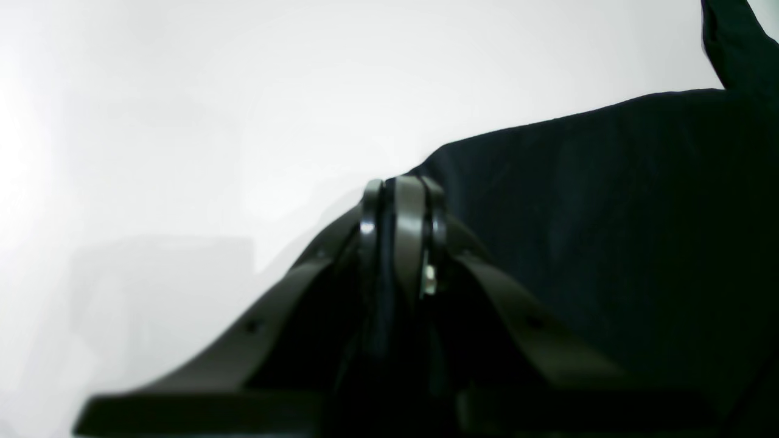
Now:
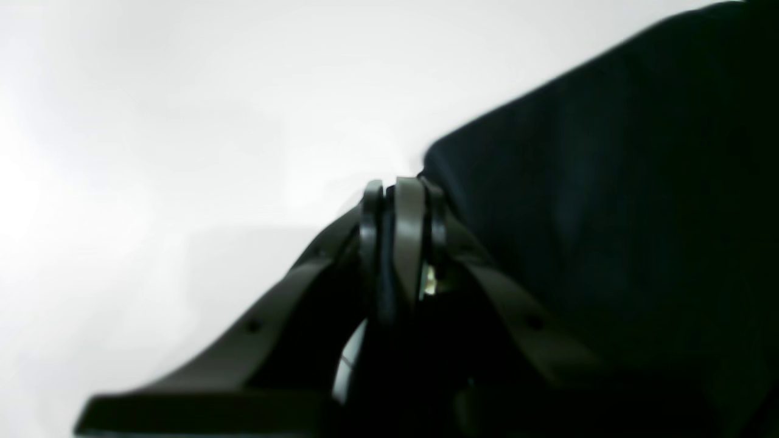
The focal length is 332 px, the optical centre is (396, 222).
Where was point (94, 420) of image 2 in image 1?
on the gripper
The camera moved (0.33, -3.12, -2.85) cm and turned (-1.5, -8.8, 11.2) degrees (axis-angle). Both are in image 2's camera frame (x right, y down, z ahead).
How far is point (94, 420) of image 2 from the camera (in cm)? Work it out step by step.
Match in image 1: it moves with the camera, so can't triangulate
Depth ≈ 3.8 cm
